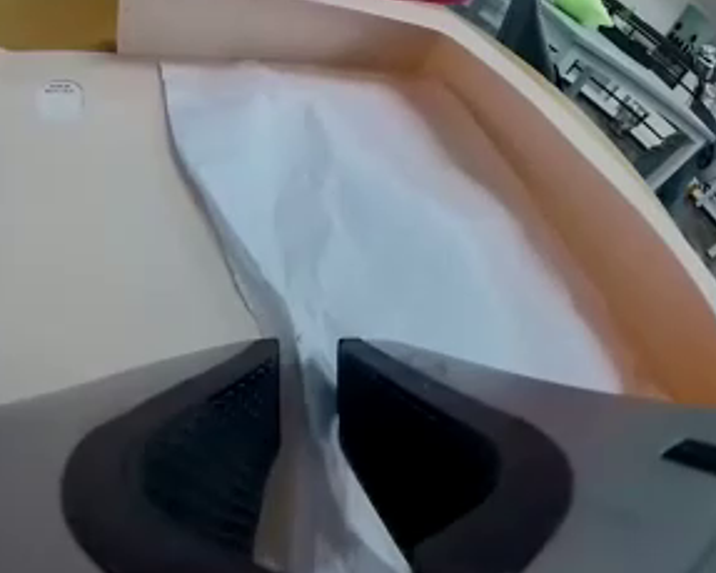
From the viewpoint of this photo, the spot at (477, 237) is 7 inches away.
Checking the spot at (430, 31) against the spot at (285, 255), the one with less depth is the spot at (285, 255).
From the camera's viewpoint, the farther of the spot at (143, 120) and the spot at (622, 332) is the spot at (622, 332).
The spot at (205, 63) appears at a camera distance of 6 inches.
The camera's distance to the spot at (457, 193) comes out to 7 inches.
The estimated distance from the spot at (457, 193) to the spot at (430, 31) is 4 inches.
